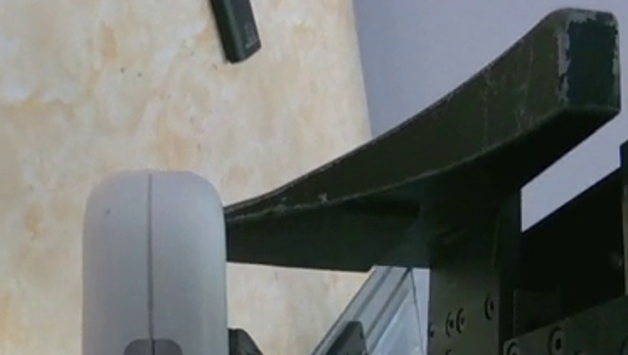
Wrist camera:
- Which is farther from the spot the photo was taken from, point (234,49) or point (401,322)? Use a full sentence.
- Between point (234,49) and point (401,322), the one lying at greater depth is point (401,322).
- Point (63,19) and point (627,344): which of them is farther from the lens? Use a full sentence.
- For point (63,19) versus point (627,344), the deeper object is point (63,19).
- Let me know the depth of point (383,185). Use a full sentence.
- Point (383,185) lies at roughly 0.16 m from the camera.
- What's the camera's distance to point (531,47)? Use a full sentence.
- Relative to the camera, point (531,47) sits at a depth of 0.14 m.
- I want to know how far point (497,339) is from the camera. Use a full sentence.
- The camera's distance to point (497,339) comes out to 0.17 m.
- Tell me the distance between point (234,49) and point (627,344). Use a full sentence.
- Measured point to point, point (234,49) and point (627,344) are 0.40 m apart.
